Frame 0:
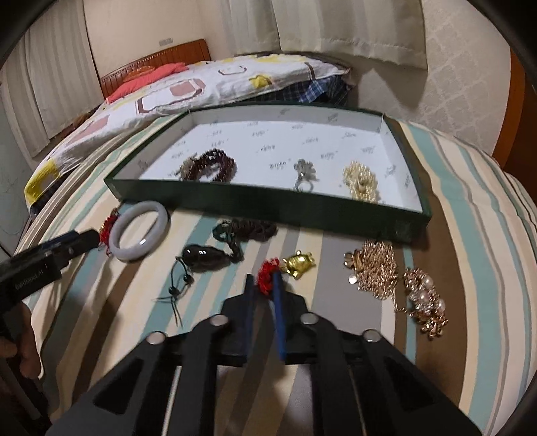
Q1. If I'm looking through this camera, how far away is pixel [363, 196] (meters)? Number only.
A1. 0.156

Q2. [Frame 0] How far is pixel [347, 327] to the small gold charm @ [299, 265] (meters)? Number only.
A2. 0.052

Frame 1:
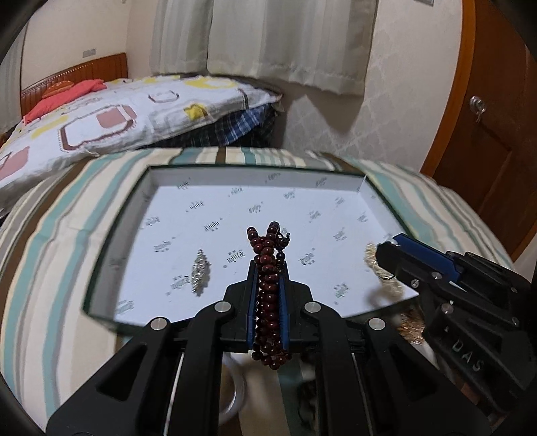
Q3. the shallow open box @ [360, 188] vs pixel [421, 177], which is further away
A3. pixel [421, 177]

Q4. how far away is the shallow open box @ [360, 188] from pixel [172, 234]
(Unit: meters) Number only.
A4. 0.287

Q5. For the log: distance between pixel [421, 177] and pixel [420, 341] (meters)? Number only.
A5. 0.494

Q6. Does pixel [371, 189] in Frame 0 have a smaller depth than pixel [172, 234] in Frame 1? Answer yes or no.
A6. Yes

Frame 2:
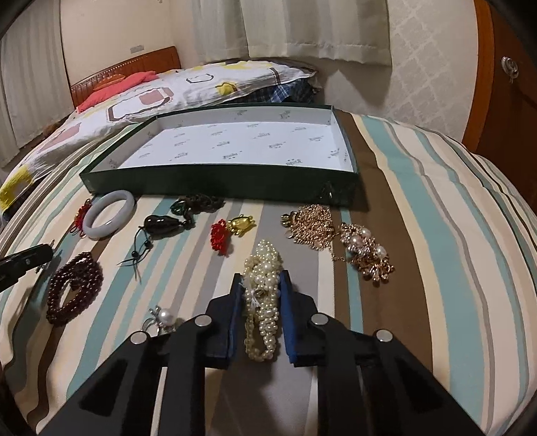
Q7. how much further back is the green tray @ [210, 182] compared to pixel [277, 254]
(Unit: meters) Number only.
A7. 0.055

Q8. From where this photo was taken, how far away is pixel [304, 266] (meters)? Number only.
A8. 0.138

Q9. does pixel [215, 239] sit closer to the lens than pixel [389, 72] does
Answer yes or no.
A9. Yes

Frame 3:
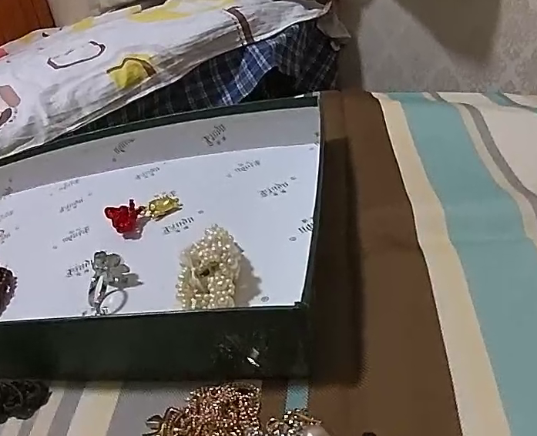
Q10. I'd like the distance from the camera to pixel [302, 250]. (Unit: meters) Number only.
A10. 0.225

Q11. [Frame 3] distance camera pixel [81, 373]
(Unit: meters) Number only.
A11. 0.172

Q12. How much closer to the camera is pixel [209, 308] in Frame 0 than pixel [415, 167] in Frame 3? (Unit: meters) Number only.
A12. 0.156

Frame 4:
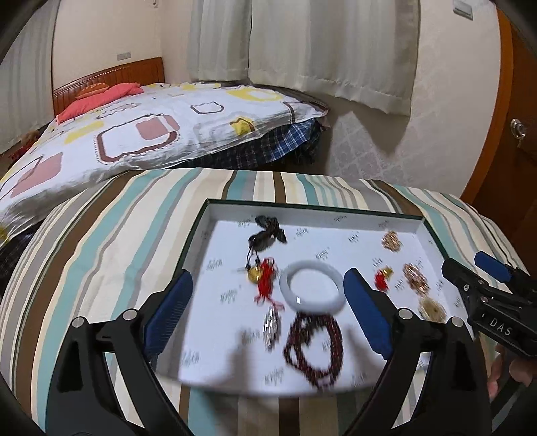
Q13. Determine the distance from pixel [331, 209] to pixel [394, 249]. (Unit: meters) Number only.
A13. 0.112

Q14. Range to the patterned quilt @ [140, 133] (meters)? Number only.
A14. 0.483

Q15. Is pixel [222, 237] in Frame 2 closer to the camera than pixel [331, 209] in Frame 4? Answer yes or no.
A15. Yes

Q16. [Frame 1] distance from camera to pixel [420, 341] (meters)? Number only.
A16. 0.137

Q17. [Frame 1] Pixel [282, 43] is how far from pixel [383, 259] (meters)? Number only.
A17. 0.933

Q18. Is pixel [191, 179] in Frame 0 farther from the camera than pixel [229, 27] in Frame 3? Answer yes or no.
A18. No

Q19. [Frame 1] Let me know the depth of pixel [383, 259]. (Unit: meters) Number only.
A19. 0.120

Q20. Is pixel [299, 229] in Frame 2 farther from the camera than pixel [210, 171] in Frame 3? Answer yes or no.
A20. No

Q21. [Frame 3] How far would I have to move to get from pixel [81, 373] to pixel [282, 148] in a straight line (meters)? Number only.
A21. 0.210

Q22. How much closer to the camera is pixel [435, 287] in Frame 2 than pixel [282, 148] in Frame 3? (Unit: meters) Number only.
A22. 0.218

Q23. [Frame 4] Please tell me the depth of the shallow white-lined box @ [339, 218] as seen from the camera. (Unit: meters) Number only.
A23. 0.269

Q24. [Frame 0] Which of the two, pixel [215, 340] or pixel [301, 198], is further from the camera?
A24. pixel [301, 198]

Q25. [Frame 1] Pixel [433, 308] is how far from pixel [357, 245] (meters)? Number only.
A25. 0.170

